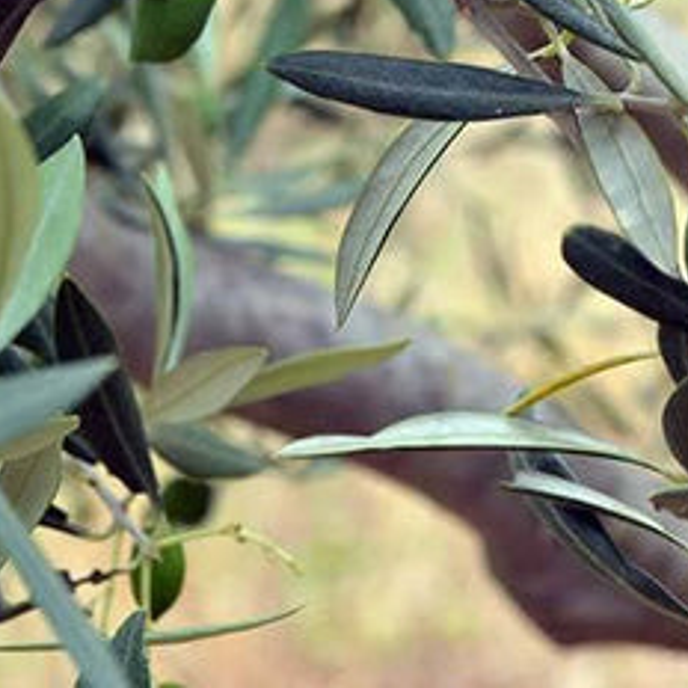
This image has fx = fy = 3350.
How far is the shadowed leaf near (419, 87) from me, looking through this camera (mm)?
569 millimetres
